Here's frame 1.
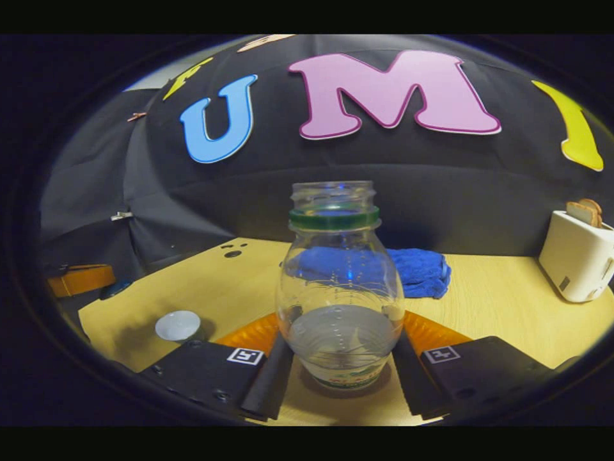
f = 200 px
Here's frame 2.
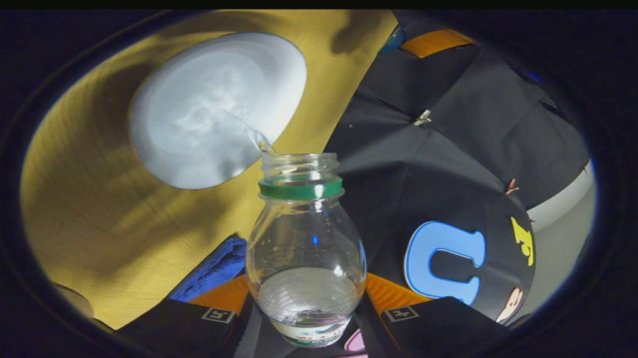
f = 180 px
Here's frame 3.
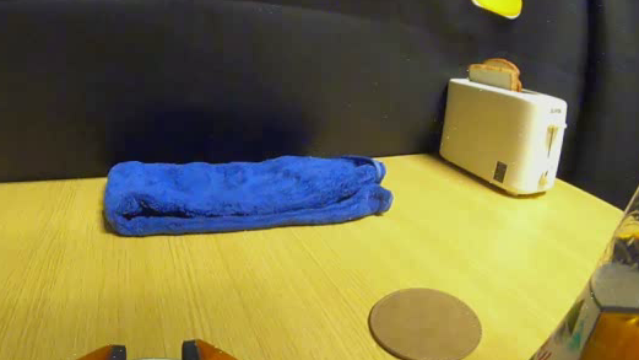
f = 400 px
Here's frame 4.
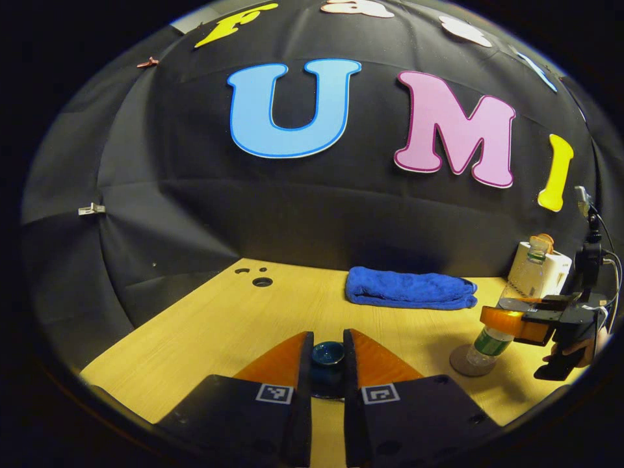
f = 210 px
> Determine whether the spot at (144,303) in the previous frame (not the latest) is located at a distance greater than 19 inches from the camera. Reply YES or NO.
NO.
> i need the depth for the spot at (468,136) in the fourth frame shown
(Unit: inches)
Approx. 13.8 inches.
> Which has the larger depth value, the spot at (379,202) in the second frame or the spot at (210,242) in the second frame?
The spot at (379,202) in the second frame.
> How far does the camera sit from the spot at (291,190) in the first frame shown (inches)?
Approx. 18.3 inches.
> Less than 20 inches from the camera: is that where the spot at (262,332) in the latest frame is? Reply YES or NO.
YES.
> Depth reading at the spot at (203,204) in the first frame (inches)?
Approx. 23.5 inches.
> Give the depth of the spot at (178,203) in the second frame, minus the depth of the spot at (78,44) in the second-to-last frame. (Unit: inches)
-10.0 inches.
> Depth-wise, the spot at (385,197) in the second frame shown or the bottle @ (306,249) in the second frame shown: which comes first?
The bottle @ (306,249) in the second frame shown.
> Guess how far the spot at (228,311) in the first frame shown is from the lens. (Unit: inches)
Approx. 11.7 inches.
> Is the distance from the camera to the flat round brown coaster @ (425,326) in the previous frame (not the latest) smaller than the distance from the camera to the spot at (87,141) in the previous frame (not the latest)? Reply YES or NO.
YES.
